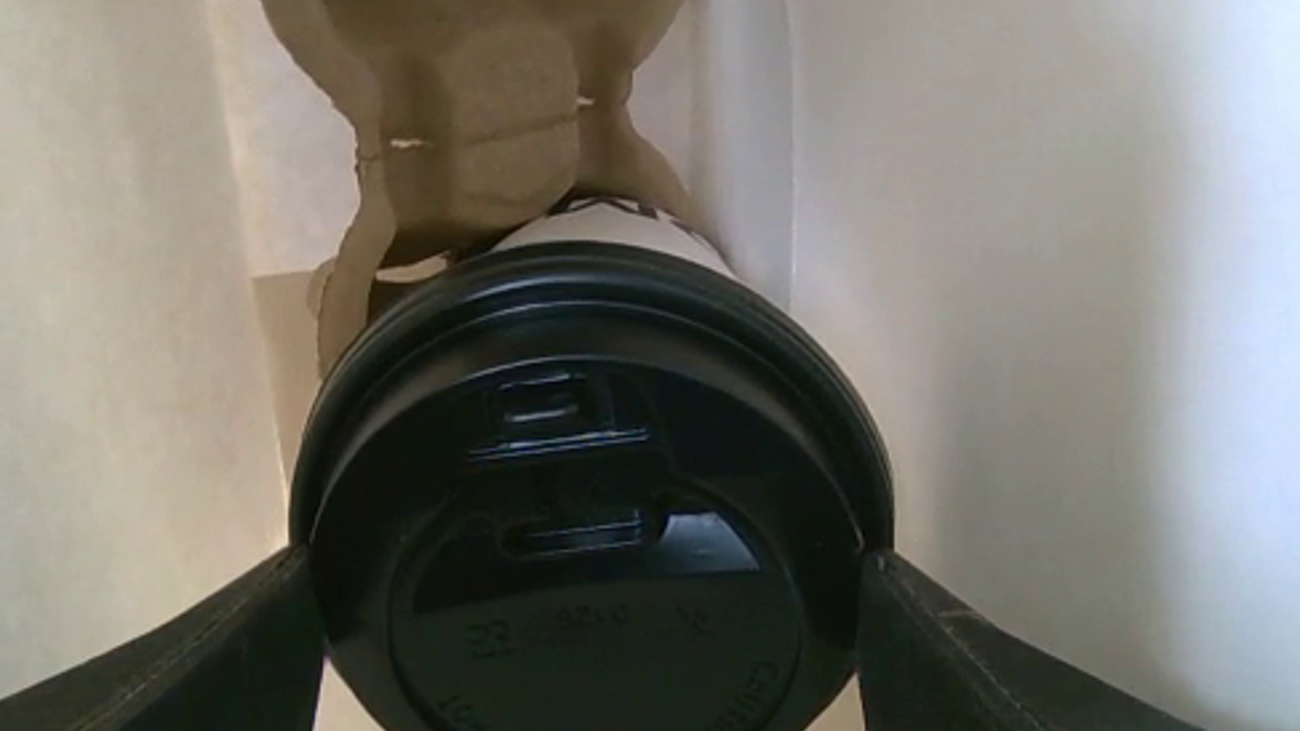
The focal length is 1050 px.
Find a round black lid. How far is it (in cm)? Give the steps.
Location: (593, 497)
Edge pixels: (304, 440), (854, 605)
Apparent span = sqrt((854 - 304)^2 + (605 - 440)^2) = 574 px
Real span ≈ 7.5 cm
Distance from the camera = focal length * real span / apparent span = 1050 * 7.5 / 574 = 13.7 cm
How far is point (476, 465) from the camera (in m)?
0.13
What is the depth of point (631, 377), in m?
0.12
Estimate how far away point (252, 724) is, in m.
0.11
